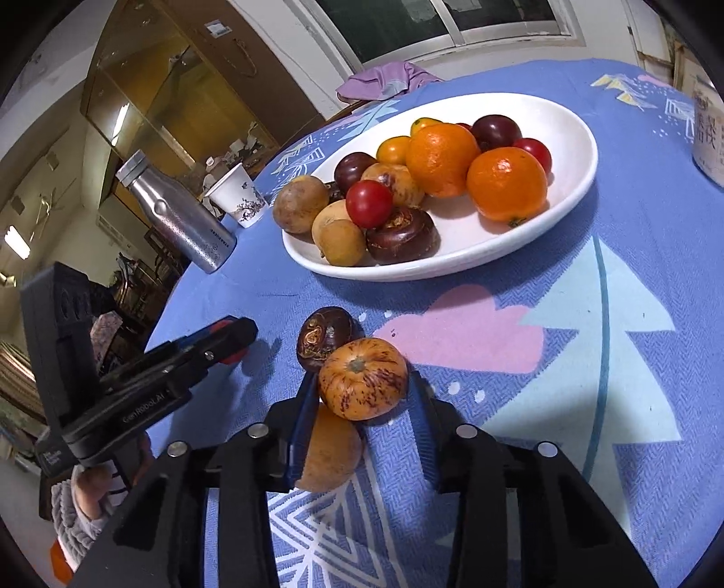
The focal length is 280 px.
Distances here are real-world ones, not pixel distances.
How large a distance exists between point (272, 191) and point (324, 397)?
0.419 meters

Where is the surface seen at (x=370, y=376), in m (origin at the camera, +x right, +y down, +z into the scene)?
(0.003, 0.028, 0.112)

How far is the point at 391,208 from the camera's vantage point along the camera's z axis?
151mm

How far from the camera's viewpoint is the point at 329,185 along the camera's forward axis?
231 mm

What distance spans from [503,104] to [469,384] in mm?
254

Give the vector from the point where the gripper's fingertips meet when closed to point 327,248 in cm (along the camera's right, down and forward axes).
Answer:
(-2.2, -7.0, 2.7)

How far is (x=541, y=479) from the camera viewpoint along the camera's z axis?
5.4 centimetres

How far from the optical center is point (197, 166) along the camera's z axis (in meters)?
1.552

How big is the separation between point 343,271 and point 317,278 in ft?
0.265

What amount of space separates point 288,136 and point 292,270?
1142 mm

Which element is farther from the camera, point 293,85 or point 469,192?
point 293,85

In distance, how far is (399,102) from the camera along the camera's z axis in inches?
14.79

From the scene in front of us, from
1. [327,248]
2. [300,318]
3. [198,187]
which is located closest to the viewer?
[327,248]

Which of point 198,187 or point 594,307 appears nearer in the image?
point 594,307

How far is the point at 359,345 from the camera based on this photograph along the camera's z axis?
4.86 inches

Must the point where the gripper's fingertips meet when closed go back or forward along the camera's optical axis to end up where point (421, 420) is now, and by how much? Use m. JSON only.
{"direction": "back", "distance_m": 0.038}

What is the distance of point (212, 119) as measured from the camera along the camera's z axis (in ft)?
4.027

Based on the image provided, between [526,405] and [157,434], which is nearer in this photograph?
[526,405]

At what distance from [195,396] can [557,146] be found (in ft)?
1.216

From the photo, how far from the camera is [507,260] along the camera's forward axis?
138 mm

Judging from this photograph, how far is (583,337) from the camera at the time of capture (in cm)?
9.6

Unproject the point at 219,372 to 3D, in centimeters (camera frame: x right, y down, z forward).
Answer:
(-12.7, 5.6, 21.7)

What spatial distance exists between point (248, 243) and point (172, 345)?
0.209m

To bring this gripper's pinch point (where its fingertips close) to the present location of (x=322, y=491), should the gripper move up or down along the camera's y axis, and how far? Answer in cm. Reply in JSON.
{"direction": "down", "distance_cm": 4.7}

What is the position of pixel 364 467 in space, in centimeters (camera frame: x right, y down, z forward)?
(0.0, 7.6, 11.7)

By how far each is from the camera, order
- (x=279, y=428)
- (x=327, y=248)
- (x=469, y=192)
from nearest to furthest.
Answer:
(x=279, y=428), (x=469, y=192), (x=327, y=248)

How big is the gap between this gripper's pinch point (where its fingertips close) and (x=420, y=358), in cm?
3.0
